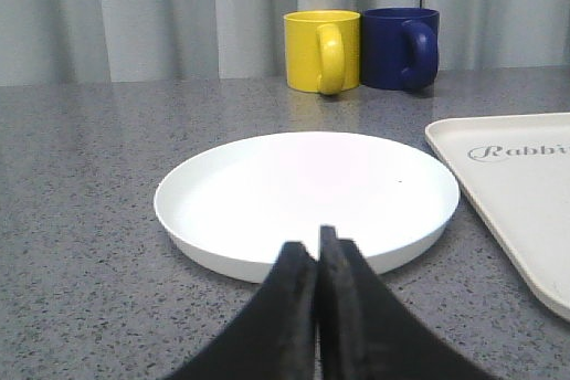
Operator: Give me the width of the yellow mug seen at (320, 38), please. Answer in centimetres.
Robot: 8.5
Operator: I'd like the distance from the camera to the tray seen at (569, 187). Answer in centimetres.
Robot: 36.1
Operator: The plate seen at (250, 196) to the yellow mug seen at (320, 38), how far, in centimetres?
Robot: 25.8
